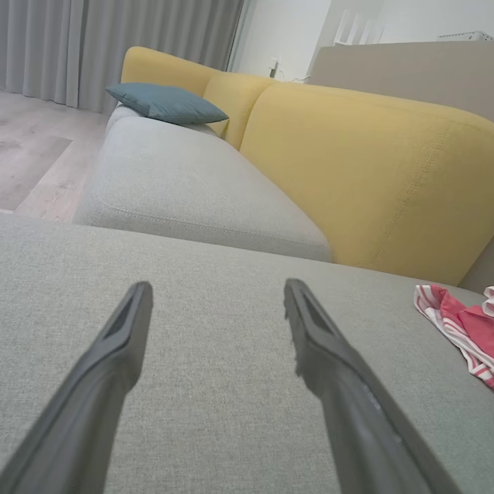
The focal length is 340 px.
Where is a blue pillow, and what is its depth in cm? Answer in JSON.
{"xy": [165, 103], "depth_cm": 159.5}
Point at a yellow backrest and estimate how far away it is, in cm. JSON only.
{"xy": [397, 169], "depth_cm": 68.2}
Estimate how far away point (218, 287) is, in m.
0.373
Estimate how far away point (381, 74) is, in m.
1.228
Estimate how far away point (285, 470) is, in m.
0.213
